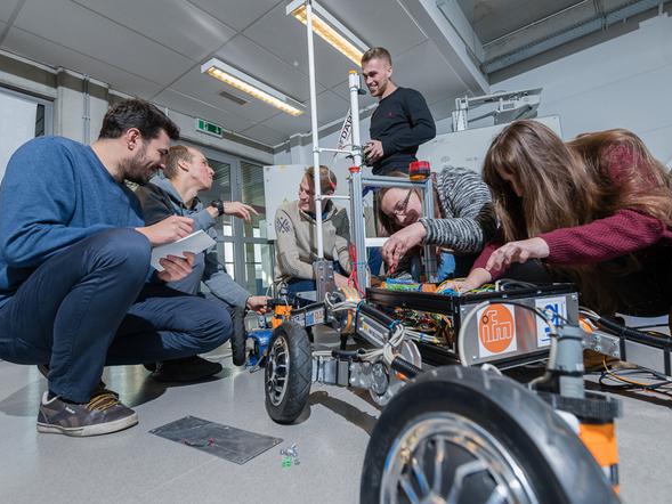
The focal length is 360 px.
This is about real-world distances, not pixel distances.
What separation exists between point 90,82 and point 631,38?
4994mm

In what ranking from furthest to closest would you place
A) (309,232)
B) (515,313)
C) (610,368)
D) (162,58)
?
(162,58)
(309,232)
(610,368)
(515,313)

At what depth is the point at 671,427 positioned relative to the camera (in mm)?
825

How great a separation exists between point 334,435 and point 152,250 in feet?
2.42

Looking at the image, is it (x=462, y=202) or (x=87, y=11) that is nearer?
(x=462, y=202)

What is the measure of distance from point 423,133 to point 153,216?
4.78 feet

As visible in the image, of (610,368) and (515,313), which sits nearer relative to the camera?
(515,313)

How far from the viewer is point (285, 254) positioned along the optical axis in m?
2.44

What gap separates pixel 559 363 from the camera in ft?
1.24

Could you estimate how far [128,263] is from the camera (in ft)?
3.23

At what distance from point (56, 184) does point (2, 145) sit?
2.62m

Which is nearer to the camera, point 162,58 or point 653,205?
point 653,205

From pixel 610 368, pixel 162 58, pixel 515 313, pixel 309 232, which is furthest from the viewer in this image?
pixel 162 58

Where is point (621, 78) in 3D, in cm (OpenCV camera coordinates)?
(253, -154, 314)

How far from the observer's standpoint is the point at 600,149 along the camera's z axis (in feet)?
3.82

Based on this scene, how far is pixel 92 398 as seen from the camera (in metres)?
1.04

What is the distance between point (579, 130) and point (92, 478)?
13.7 ft

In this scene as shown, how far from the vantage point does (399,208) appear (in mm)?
1670

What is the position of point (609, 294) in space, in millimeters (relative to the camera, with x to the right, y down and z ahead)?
(1009, 158, 1305)

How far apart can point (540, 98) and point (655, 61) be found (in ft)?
2.85

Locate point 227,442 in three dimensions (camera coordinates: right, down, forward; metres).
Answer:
(-0.26, 0.46, 0.87)

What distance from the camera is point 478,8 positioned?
336 centimetres

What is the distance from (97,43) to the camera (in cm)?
303
